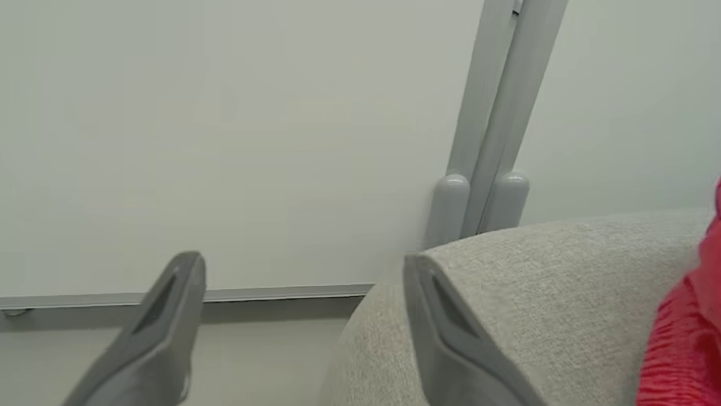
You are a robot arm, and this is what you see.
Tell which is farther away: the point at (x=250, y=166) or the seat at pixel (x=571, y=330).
The point at (x=250, y=166) lies farther out.
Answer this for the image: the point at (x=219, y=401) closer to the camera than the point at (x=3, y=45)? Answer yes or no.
no
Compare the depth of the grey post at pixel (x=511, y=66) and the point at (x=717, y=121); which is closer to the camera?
That's the grey post at pixel (x=511, y=66).
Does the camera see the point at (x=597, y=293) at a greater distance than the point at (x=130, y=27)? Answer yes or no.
no
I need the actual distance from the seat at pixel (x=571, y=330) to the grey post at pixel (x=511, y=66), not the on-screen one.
36.0 centimeters or so.
